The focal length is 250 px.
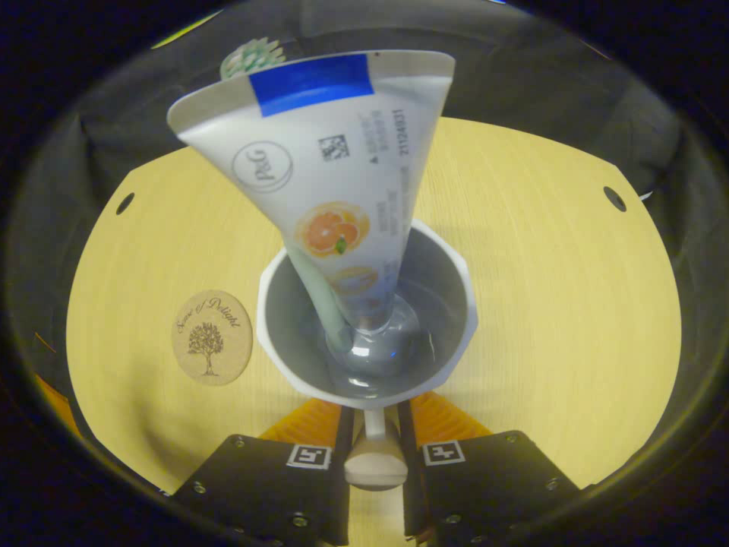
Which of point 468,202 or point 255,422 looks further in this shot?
point 468,202

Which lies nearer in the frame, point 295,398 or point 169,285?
point 295,398

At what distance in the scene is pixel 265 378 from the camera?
0.460 ft

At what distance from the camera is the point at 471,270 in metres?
0.164

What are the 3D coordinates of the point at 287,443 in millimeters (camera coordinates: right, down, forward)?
(-30, 71, 66)

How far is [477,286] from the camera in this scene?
159mm

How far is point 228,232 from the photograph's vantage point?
189 millimetres

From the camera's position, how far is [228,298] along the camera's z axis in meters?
0.161

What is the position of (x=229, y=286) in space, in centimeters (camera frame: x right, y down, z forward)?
(-10.4, 1.1, 16.8)

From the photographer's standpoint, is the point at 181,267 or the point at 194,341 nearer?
the point at 194,341

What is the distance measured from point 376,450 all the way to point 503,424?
11.5 cm

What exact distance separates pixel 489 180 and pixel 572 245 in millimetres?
110

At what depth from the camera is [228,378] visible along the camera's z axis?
138 mm

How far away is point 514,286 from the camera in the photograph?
15.7cm

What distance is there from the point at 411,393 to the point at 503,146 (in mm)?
319

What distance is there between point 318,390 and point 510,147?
33.9 cm

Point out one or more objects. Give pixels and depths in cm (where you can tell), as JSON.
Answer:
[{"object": "white cup", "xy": [282, 356], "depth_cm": 7.0}, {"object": "cork coaster", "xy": [212, 336], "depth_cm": 15.0}, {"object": "toothbrush", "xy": [249, 58]}, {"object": "toothpaste", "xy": [333, 190]}, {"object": "desktop", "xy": [555, 305], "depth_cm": 14.8}]

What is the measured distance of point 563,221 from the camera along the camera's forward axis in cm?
17.9
